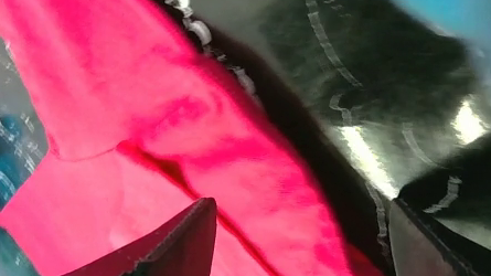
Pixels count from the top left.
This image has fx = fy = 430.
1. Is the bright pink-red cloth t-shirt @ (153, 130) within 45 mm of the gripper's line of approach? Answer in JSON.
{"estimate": false}
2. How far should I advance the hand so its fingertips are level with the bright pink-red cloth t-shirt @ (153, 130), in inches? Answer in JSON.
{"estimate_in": 2}
